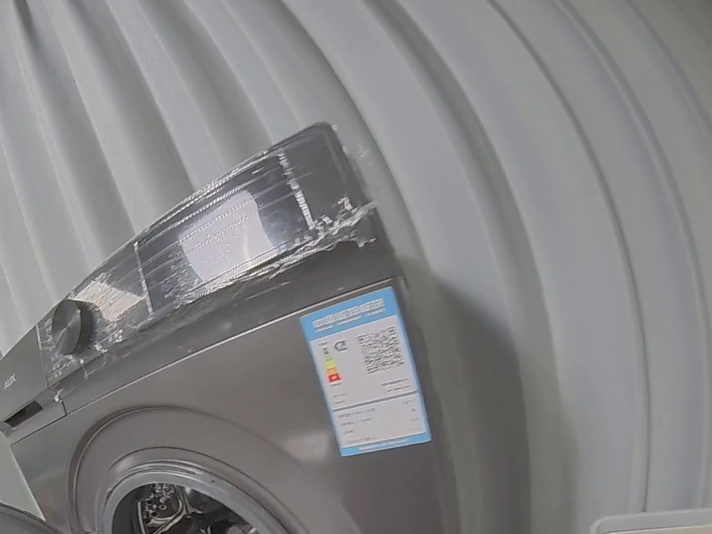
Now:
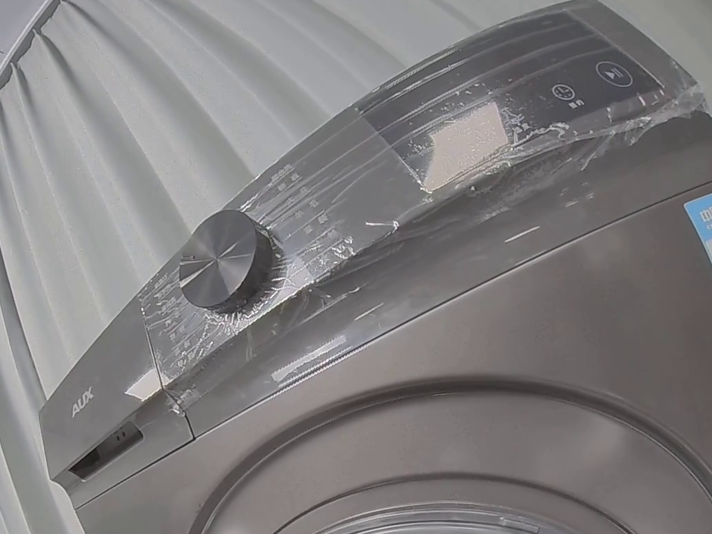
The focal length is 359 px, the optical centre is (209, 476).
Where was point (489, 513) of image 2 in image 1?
[192, 469]
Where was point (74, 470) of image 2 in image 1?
[7, 421]
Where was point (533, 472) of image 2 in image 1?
[212, 451]
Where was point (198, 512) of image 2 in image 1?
[72, 453]
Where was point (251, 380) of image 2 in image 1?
[88, 389]
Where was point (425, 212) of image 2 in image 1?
[150, 323]
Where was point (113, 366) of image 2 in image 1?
[24, 366]
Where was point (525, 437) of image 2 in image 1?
[204, 434]
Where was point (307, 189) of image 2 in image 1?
[109, 292]
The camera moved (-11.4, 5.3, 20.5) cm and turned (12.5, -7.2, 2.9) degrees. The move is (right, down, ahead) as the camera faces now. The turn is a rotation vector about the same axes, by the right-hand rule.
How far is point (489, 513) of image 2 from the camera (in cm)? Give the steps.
In image 1: (192, 469)
Lens distortion: too large to triangulate
Depth ≈ 15.5 cm
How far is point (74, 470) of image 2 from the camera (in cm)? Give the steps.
In image 1: (7, 421)
Lens distortion: too large to triangulate
Depth ≈ 35.7 cm
